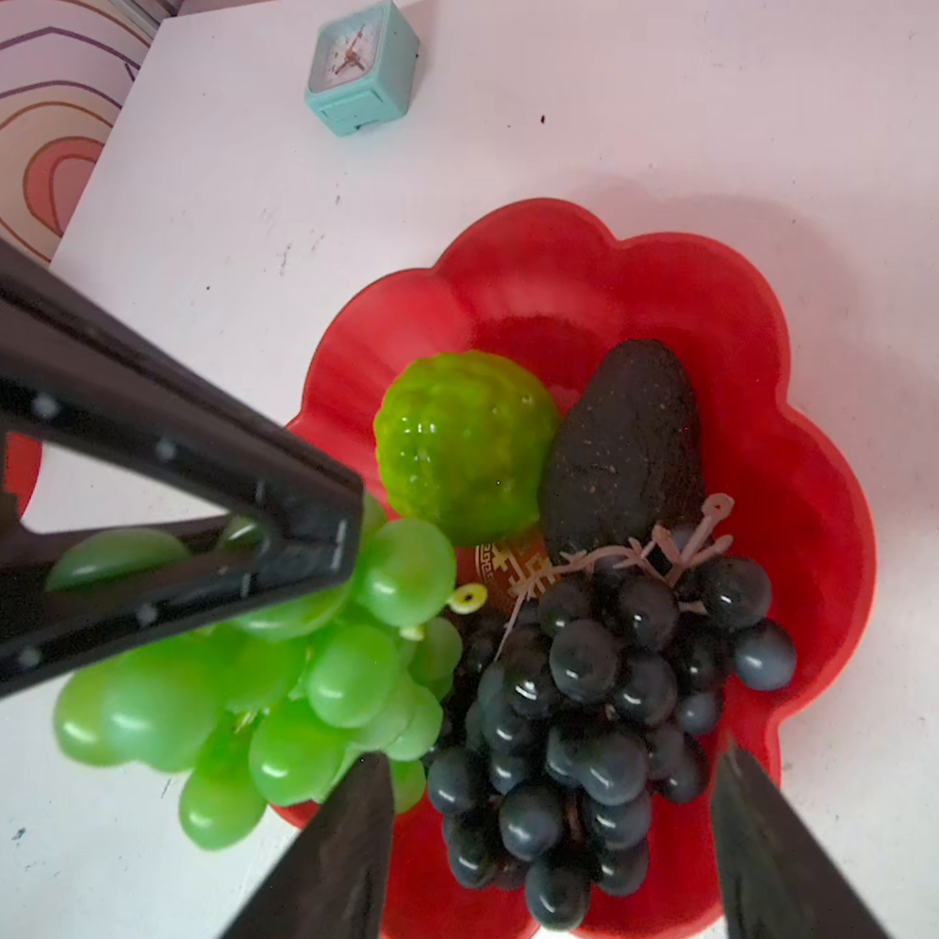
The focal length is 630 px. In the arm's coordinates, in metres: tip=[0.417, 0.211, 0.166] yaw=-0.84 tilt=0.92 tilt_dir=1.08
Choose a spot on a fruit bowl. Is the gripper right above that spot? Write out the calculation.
Fruit bowl: at (539, 290)
Where the gripper would land: (736, 736)
Offset right in the image ≈ -0.066 m
Offset up in the image ≈ 0.171 m
Image right, in the arm's axes = (cos(yaw), sin(yaw)) = (cos(-0.84), sin(-0.84)) = (0.667, -0.745)
Image up, in the arm's axes = (-sin(yaw), cos(yaw)) = (0.745, 0.667)
Move = offset right · image right + offset up · image up = -0.066 · (0.667, -0.745) + 0.171 · (0.745, 0.667) = (0.083, 0.163) m
Target = tip + move = (0.417, 0.211) + (0.083, 0.163) = (0.500, 0.374) m
Length of the move = √(0.083² + 0.163²) = 0.183 m
Lined up (within 0.02 m)? 0.183 ≥ 0.02, so no
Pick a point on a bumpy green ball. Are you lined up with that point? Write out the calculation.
Bumpy green ball: at (469, 420)
Where the gripper would land: (736, 736)
Offset right in the image ≈ -0.079 m
Offset up in the image ≈ 0.103 m
Image right, in the arm's axes = (cos(yaw), sin(yaw)) = (cos(-0.84), sin(-0.84)) = (0.667, -0.745)
Image up, in the arm's axes = (-sin(yaw), cos(yaw)) = (0.745, 0.667)
Move = offset right · image right + offset up · image up = -0.079 · (0.667, -0.745) + 0.103 · (0.745, 0.667) = (0.024, 0.128) m
Target = tip + move = (0.417, 0.211) + (0.024, 0.128) = (0.441, 0.339) m
Length of the move = √(0.024² + 0.128²) = 0.130 m
Lined up (within 0.02 m)? 0.130 ≥ 0.02, so no
